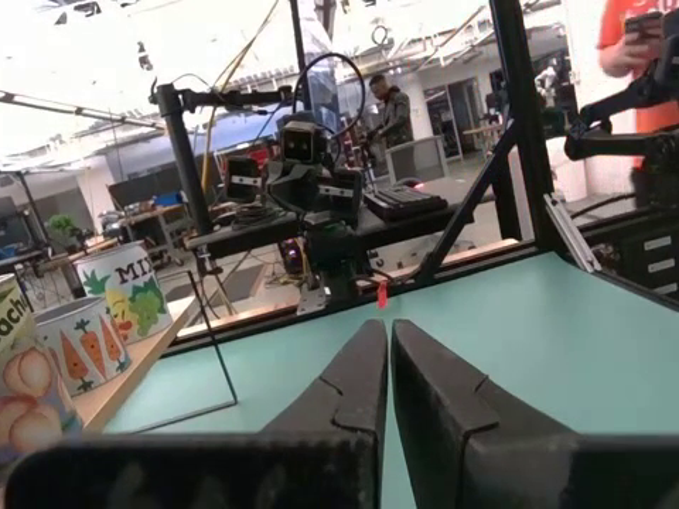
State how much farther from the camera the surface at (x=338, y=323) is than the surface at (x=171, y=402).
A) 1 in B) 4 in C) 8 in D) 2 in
B

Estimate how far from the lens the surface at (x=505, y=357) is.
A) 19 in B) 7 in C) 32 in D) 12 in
A

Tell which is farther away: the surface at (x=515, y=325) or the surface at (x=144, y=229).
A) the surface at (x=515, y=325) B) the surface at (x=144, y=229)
B

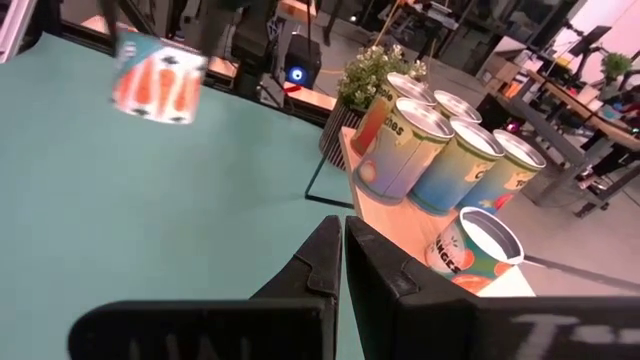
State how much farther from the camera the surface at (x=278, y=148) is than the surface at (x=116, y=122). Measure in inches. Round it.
4 in

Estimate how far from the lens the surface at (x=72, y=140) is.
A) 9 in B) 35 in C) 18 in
C

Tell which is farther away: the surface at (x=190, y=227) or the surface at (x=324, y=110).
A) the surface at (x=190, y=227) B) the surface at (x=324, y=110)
B

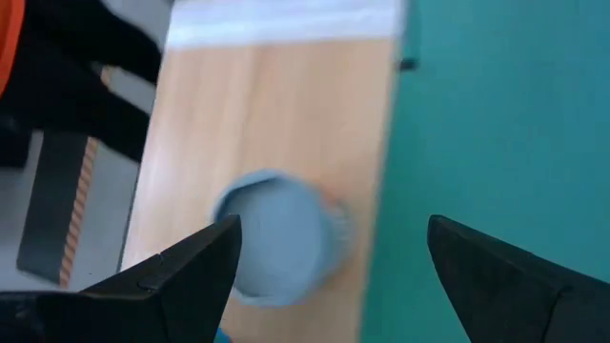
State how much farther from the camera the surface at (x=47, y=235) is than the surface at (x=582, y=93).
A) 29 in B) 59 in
B

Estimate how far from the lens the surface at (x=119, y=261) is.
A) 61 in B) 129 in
A

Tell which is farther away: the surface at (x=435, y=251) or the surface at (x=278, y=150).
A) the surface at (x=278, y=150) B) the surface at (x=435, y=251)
A

